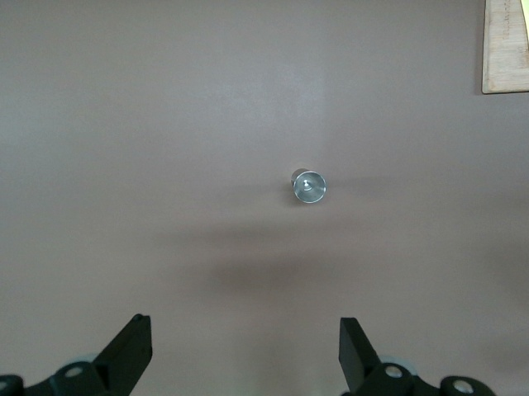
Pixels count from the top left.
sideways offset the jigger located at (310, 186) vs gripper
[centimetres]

Right 8.0cm

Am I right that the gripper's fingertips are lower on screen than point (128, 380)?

No

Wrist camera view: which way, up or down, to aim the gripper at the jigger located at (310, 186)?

Up

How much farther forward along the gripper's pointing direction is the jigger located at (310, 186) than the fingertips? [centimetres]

Approx. 36.9cm

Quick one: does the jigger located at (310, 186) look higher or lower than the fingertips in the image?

Higher

